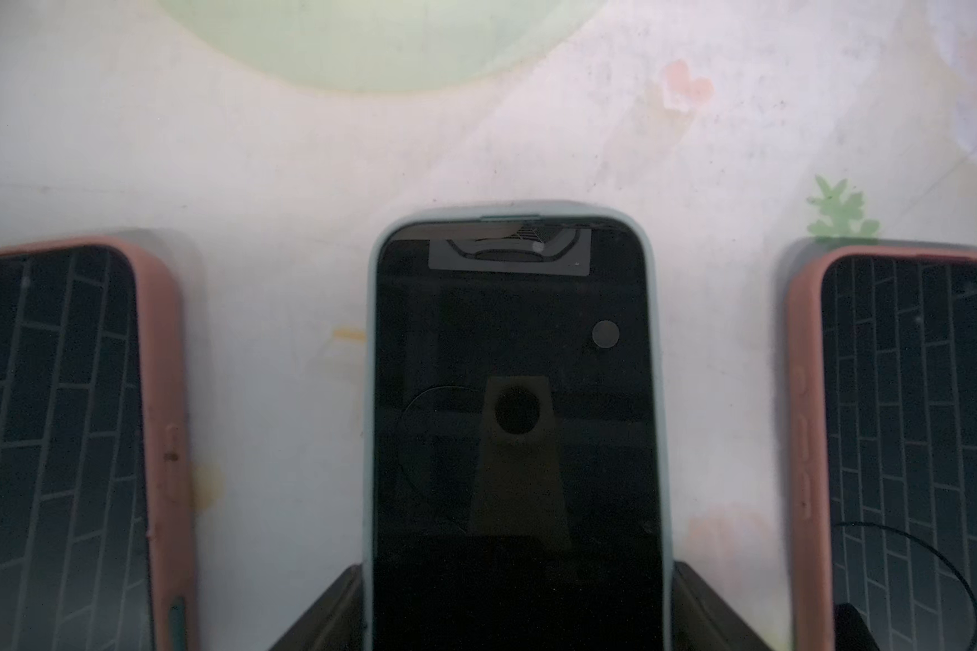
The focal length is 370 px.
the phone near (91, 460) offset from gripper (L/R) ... Left by 10.2 centimeters
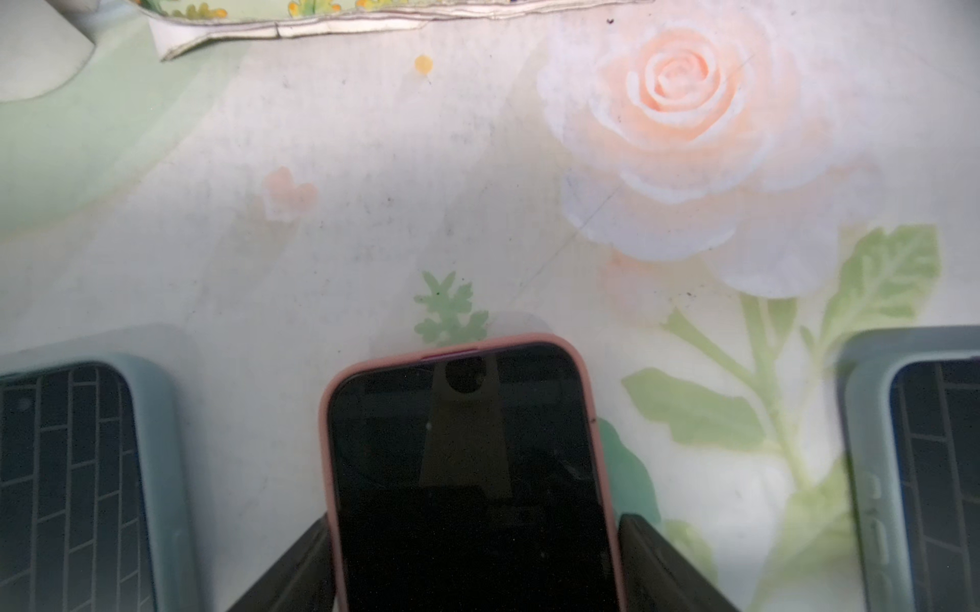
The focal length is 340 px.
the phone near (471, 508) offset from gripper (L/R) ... Left by 0.2 centimeters
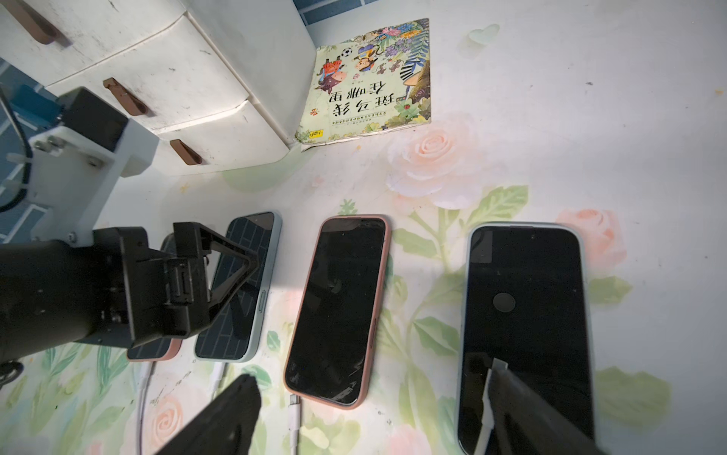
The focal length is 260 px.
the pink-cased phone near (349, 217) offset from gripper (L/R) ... Left by 1.9 centimeters
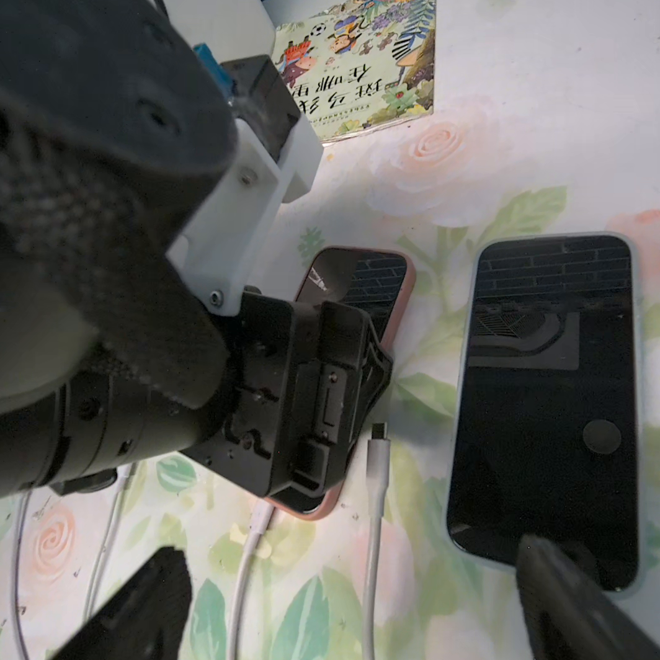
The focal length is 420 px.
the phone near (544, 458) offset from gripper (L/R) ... Right by 8.5 centimeters
